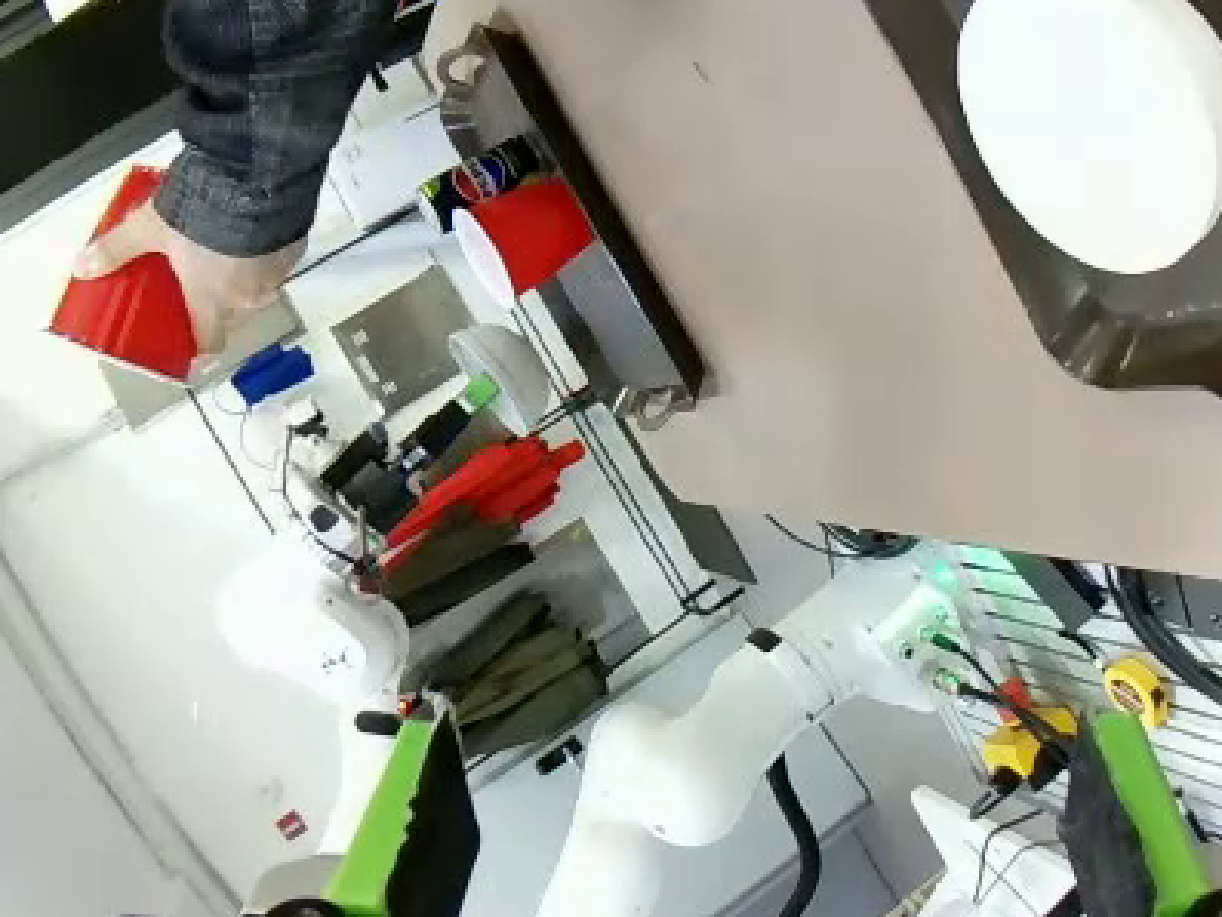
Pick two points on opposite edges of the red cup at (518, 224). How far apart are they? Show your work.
Actual span: about 8.5 cm
Edges: (502, 194), (547, 278)
Apparent span = sqrt((547 - 502)^2 + (278 - 194)^2) = 95 px
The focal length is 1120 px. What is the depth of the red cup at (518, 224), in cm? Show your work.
Distance from the camera = focal length * actual span / apparent span = 1120 * 8.5 / 95 = 100.2 cm
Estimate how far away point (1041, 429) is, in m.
0.589
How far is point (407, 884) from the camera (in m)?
0.108
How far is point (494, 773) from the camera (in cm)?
391.4
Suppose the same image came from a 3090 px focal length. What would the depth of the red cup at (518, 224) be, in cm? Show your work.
Distance from the camera = focal length * actual span / apparent span = 3090 * 8.5 / 95 = 276.5 cm
